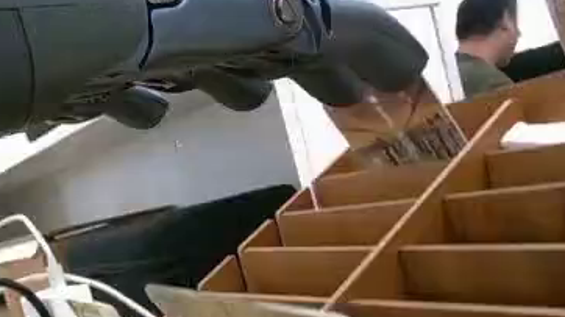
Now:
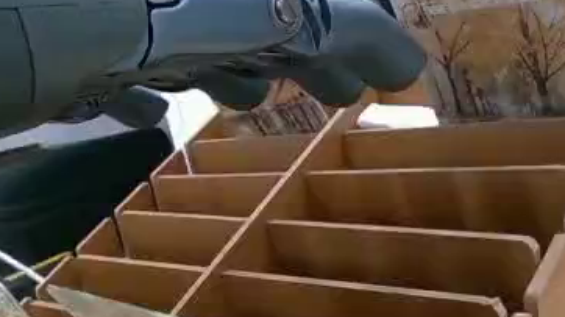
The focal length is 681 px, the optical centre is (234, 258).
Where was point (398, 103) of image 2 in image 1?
[552, 120]
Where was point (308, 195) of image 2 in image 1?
[445, 220]
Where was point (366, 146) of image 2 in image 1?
[512, 164]
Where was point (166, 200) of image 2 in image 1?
[291, 236]
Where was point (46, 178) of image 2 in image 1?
[179, 235]
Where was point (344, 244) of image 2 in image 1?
[489, 267]
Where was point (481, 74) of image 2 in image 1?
out of view
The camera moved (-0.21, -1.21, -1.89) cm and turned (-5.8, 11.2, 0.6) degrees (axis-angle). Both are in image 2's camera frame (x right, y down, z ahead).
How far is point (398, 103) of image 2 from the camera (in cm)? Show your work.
Same point in image 1: (552, 120)
Lens distortion: small
With the camera's turn undone = (552, 120) rotated by (5.8, -11.2, -0.6) degrees = (406, 56)
Disparity in y = 56 - 103 = -47 px
Pixels from centre = 56 - 258 = -202 px
Depth = (focal length · move down - pixels from centre · move ahead) / disparity = (681 · (-1.21) - (-202) · (-1.89)) / (-47) = (-824.01 - 381.78) / (-47) = -1205.79 / (-47) = 25.7 cm
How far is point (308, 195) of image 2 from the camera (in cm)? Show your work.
Same point in image 1: (445, 220)
Lens distortion: small
With the camera's turn undone = (445, 220) rotated by (5.8, -11.2, -0.6) degrees = (306, 151)
Disparity in y = 151 - 195 = -44 px
Pixels from centre = 151 - 258 = -107 px
Depth = (focal length · move down - pixels from centre · move ahead) / disparity = (681 · (-1.21) - (-107) · (-1.89)) / (-44) = (-824.01 - 202.23) / (-44) = -1026.24 / (-44) = 23.3 cm
